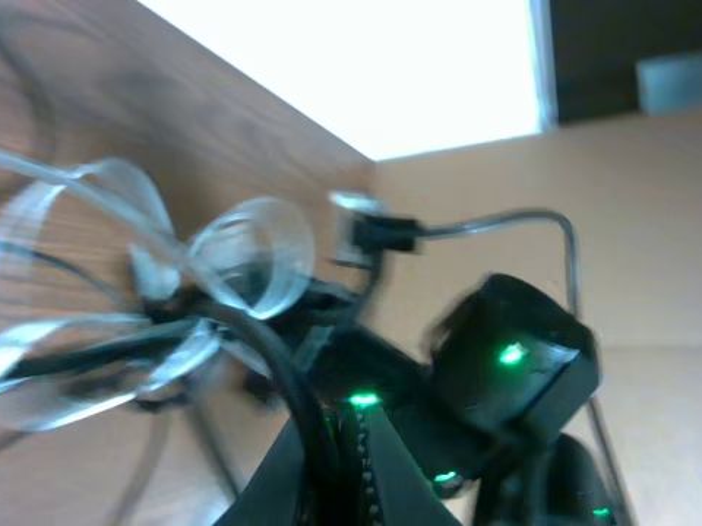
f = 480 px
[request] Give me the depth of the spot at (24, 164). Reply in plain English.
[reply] Roughly 36.6cm.
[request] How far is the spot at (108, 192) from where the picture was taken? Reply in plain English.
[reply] The camera is 43.7cm from the spot at (108, 192).
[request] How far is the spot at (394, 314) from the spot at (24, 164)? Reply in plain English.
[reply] Looks like 78.7cm.
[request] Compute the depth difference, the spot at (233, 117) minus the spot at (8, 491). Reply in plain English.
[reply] Roughly 28.0cm farther from the camera.
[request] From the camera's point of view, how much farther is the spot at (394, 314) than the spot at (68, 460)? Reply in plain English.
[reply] It's 65.9cm deeper.
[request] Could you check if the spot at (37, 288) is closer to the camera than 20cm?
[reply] no
